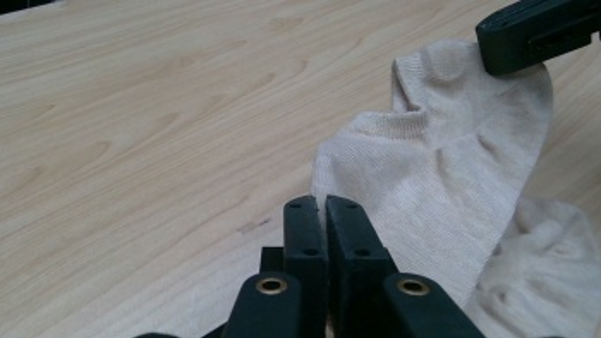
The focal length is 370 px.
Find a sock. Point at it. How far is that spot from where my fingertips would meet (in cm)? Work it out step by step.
Where the fingertips would meet: pixel (315, 230), depth ≈ 11.4 cm
Sock: pixel (431, 162), depth ≈ 16.1 cm
Forward = object depth - fingertip depth = 16.1 - 11.4 = 4.7 cm
Right of the fingertips ≈ 5.5 cm
Down from the fingertips ≈ -2.7 cm
Straight-line distance = √(forward² + right² + down²) = √(4.7² + 5.5² + (-2.7)²) = 7.7 cm
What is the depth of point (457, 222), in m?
0.14
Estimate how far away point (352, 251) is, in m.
0.08
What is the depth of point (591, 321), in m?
0.17
